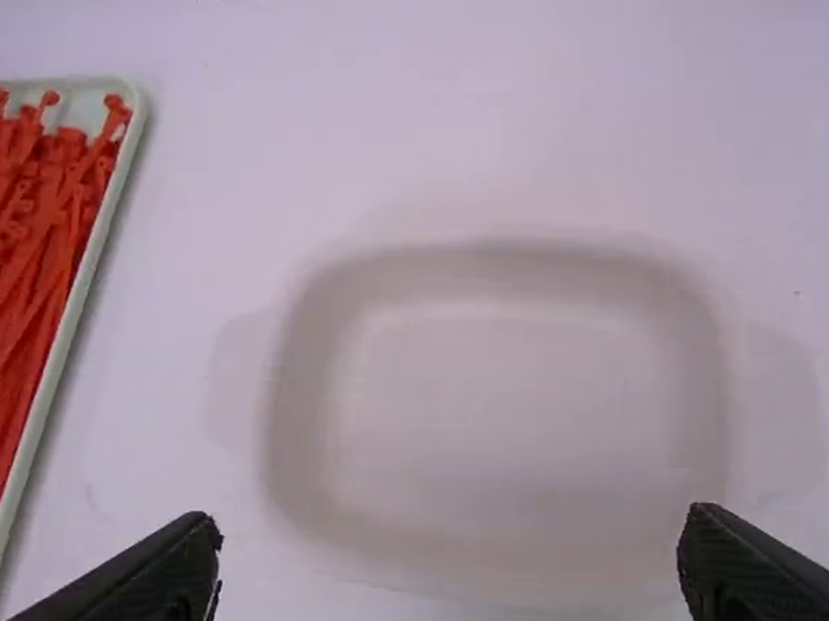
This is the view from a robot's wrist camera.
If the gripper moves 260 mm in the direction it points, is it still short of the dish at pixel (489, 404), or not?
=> no
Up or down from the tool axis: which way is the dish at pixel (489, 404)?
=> Move down.
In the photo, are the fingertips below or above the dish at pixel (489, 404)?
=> In the photo, the fingertips are below the dish at pixel (489, 404).
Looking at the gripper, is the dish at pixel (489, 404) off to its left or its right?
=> For the dish at pixel (489, 404), it's right.
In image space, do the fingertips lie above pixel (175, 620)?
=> Yes.
